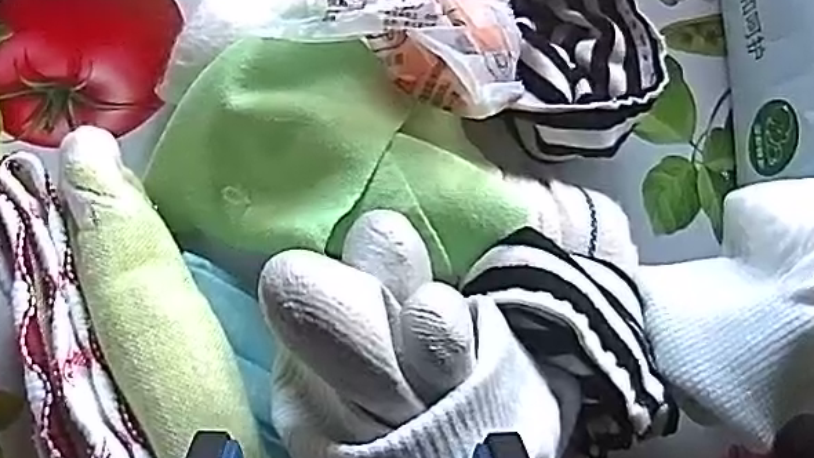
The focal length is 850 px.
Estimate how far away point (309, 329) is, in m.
0.14
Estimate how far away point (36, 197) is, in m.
0.18
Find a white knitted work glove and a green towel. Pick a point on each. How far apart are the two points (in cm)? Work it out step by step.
White knitted work glove: pixel (396, 373), depth ≈ 13.9 cm
Green towel: pixel (289, 135), depth ≈ 19.4 cm
Difference in the image plane ≈ 5.1 cm
Depth difference = 19.4 − 13.9 = 5.5 cm
Total distance = √(difference in the image plane² + depth difference²) = √(5.1² + 5.5²) = 7.5 cm
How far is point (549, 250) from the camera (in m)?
0.17
